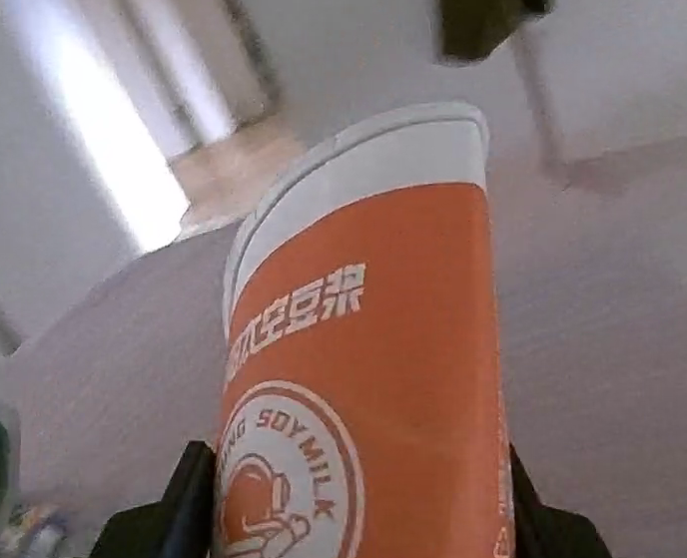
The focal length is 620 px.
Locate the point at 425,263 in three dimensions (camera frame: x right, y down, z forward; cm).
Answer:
(1.3, -0.3, 9.9)

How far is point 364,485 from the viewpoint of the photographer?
0.083 meters

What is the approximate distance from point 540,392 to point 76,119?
6.862 feet

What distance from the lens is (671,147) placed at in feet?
5.269

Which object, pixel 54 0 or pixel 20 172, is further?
pixel 54 0

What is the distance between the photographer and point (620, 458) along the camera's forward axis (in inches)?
7.54

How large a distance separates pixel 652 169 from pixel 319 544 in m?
1.743

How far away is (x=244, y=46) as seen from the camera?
129.85 inches

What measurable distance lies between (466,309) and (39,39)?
225.9 centimetres

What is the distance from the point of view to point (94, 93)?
218.3cm

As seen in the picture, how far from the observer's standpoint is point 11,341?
1544 millimetres

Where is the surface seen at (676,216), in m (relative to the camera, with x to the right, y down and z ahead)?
(0.822, -0.165, 1.362)

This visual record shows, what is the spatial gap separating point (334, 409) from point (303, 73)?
176.0 centimetres

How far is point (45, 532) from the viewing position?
0.904 feet

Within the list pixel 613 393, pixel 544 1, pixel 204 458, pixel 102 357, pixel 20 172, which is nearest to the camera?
pixel 204 458

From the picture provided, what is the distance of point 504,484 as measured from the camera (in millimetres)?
86

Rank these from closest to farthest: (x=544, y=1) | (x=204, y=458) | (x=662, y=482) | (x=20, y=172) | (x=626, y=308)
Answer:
1. (x=204, y=458)
2. (x=662, y=482)
3. (x=626, y=308)
4. (x=544, y=1)
5. (x=20, y=172)

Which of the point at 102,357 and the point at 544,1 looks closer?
the point at 102,357

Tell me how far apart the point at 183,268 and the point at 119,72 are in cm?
285.7

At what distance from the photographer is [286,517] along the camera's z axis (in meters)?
0.085

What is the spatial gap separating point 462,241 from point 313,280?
26 millimetres

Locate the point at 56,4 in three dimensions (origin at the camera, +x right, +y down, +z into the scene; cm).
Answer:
(-110.2, -106.8, 201.8)

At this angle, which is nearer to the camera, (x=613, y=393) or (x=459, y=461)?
(x=459, y=461)
